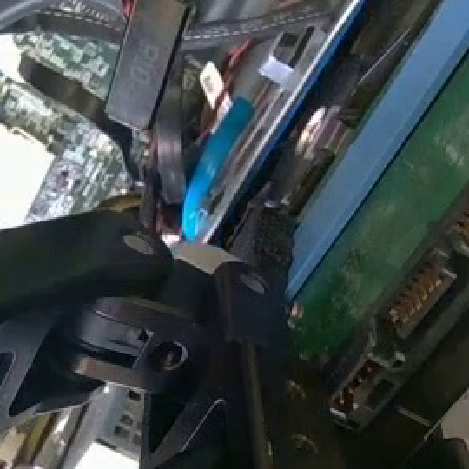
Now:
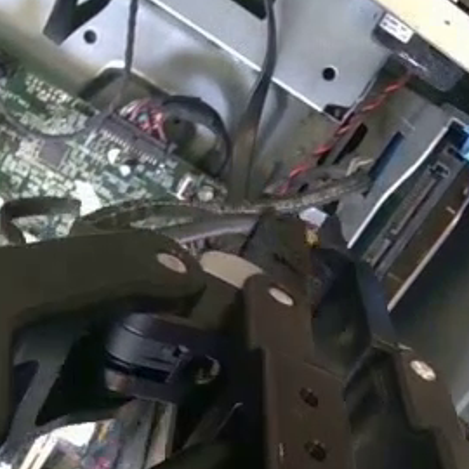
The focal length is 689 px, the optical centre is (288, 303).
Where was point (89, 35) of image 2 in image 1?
out of view
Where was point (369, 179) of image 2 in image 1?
[334, 8]
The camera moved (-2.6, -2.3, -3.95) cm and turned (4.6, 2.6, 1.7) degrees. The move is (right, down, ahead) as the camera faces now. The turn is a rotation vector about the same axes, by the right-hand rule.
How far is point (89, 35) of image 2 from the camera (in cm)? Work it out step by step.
Match in image 1: out of view, so can't triangulate
Estimated depth ≈ 31.5 cm
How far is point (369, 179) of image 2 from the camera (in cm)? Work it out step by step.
Match in image 1: (334, 8)
Lens distortion: small
Corrected for the turn = (334, 8) rotated by (-4.6, -2.6, -1.7) degrees = (294, 71)
Parallax in y = 71 − 179 = -108 px
Pixels from centre = 71 − 303 = -232 px
Depth = (focal length × move down − pixels from centre × move ahead) ÷ parallax = (689 × (-2.3) − (-232) × (-3.95)) ÷ (-108) = (-1584.7 − 916.4) ÷ (-108) = -2501.1 ÷ (-108) = 23.2 cm
